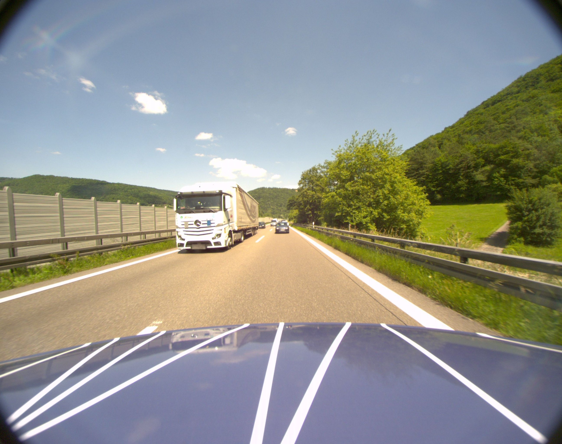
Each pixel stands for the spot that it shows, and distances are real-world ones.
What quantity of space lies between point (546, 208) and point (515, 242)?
5.34m

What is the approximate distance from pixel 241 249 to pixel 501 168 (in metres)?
104

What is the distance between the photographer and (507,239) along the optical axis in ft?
95.2

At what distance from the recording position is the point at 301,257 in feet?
29.6

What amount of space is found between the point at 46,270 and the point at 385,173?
897 inches

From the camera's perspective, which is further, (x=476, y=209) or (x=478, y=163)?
(x=478, y=163)

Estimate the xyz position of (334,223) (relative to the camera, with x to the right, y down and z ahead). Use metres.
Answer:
(6.41, -0.10, 24.15)

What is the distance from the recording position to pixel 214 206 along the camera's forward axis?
11.9 metres

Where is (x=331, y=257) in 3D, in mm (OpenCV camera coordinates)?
(2210, 1476, 8860)

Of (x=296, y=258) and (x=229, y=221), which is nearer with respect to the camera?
(x=296, y=258)

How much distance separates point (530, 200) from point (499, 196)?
66238 millimetres

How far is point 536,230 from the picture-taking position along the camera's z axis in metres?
27.1

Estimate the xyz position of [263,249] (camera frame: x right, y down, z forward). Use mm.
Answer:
(-1099, 1485, 11401)

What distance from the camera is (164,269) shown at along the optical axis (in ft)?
23.9

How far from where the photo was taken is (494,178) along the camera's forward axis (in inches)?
2843

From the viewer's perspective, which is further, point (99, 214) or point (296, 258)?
point (99, 214)

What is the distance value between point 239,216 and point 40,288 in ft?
30.3

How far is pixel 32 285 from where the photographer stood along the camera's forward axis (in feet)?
18.4

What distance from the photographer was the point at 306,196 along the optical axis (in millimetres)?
45185

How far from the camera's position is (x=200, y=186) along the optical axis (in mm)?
12480

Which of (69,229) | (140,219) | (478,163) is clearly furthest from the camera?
(478,163)

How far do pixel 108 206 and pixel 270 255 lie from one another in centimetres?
1264

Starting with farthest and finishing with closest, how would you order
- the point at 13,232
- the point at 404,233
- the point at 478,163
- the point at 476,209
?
the point at 478,163, the point at 476,209, the point at 404,233, the point at 13,232
